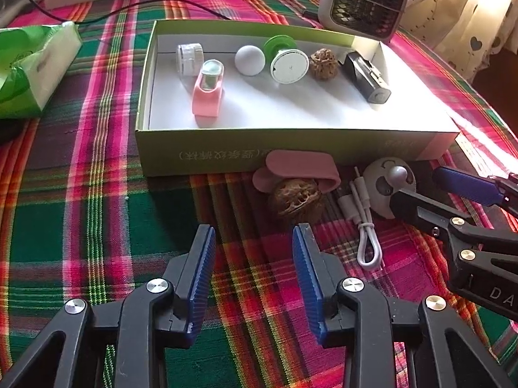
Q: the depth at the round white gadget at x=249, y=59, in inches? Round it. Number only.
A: 9
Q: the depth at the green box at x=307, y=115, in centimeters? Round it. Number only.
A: 21
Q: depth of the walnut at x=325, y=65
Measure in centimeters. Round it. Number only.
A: 23
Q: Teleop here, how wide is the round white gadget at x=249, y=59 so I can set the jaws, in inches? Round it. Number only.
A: 1
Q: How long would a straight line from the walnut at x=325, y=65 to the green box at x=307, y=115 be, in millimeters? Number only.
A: 56
